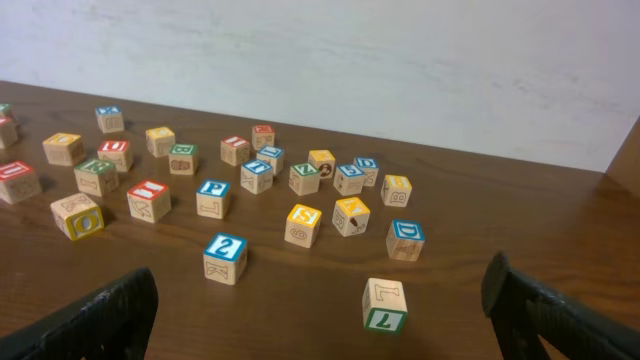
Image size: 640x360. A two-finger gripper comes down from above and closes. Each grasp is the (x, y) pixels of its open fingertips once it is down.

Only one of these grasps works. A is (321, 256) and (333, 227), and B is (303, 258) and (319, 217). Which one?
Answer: B

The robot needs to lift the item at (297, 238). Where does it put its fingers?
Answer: [[280, 226], [326, 240]]

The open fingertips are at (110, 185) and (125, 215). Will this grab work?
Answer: No

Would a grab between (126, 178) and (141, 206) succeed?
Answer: No

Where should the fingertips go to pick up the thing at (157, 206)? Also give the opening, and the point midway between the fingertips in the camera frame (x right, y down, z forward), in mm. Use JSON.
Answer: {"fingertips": [[112, 218], [188, 202]], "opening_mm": 75, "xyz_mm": [-178, 34, 349]}

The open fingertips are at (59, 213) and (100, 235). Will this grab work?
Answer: Yes

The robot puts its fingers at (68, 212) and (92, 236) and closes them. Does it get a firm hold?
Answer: Yes

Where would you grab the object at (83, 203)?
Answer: [[63, 244], [106, 210]]

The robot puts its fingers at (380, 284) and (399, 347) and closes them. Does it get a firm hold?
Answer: Yes

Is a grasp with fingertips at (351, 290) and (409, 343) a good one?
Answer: Yes

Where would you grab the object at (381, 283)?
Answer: [[350, 309], [408, 314]]

